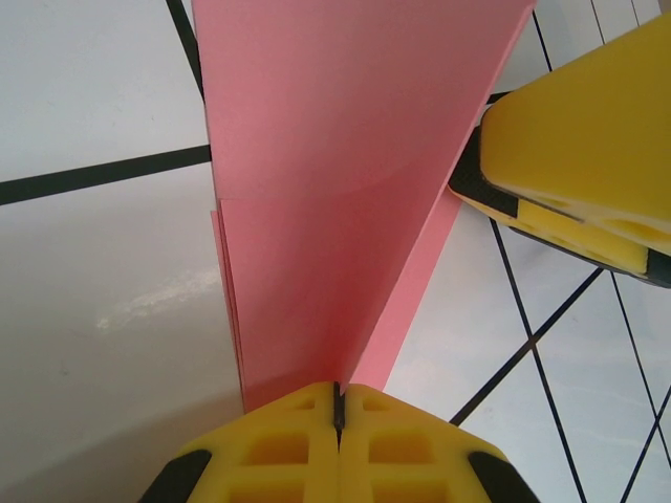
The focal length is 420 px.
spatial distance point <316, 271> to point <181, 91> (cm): 5
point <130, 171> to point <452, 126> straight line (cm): 9
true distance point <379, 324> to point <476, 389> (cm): 5
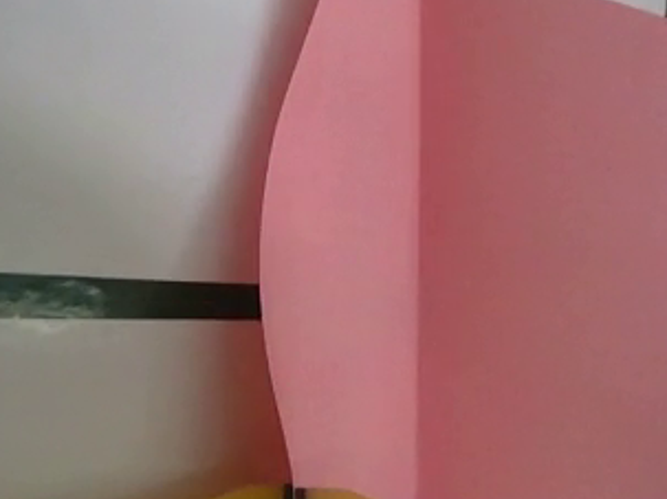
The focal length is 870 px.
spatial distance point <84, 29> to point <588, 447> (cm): 9
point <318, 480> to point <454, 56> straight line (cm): 6
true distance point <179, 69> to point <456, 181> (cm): 4
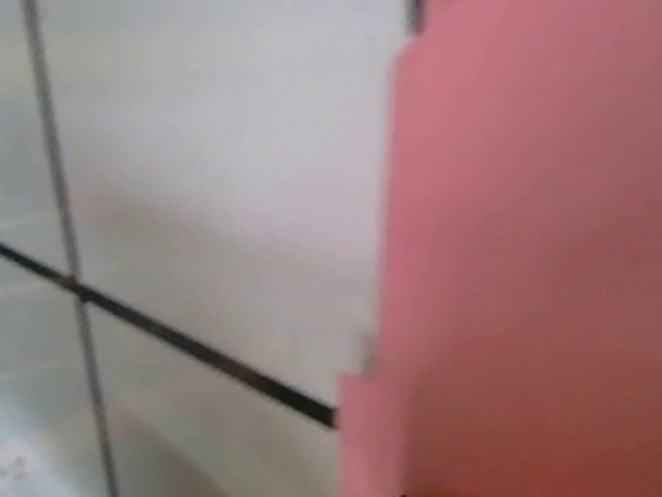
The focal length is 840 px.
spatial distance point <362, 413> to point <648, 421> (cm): 4
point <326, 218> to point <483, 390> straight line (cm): 3
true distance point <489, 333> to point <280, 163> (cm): 4
